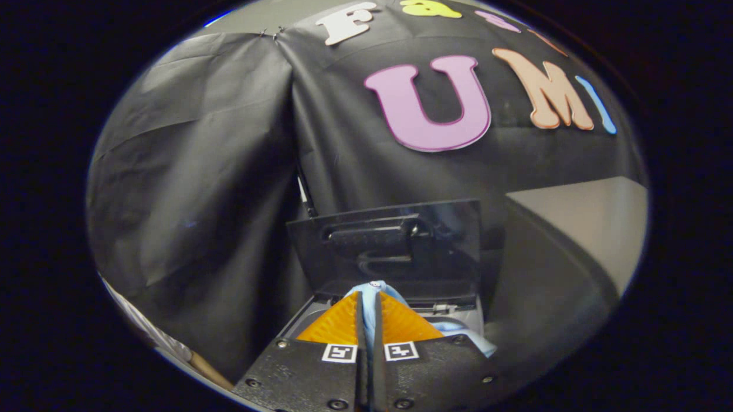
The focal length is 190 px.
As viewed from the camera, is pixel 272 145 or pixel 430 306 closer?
pixel 430 306

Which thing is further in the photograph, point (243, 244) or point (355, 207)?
point (355, 207)

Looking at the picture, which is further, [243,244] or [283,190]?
[283,190]

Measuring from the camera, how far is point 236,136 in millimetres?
338

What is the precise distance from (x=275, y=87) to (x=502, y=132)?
599 millimetres

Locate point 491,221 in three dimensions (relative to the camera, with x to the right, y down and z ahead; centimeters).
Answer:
(31.1, 4.2, 40.7)

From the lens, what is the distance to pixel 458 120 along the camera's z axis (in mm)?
366

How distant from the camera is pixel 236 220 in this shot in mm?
349

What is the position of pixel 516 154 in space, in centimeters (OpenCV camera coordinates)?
(35.3, -14.6, 33.5)

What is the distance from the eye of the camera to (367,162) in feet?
1.569

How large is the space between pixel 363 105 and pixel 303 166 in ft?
0.813

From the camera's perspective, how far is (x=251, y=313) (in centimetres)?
30.1

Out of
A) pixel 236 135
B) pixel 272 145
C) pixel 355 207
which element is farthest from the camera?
pixel 355 207

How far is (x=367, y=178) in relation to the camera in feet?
1.608

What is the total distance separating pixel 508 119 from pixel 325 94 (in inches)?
18.41

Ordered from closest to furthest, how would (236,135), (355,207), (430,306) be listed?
1. (430,306)
2. (236,135)
3. (355,207)

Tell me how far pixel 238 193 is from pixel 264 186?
7.1 cm

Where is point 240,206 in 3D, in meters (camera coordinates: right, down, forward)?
(-0.280, -0.003, 0.360)

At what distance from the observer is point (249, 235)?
36.9 centimetres

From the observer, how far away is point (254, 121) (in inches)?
14.49

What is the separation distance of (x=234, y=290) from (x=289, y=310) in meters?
0.159

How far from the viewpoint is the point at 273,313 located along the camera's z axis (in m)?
0.349

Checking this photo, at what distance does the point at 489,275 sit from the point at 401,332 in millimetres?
503
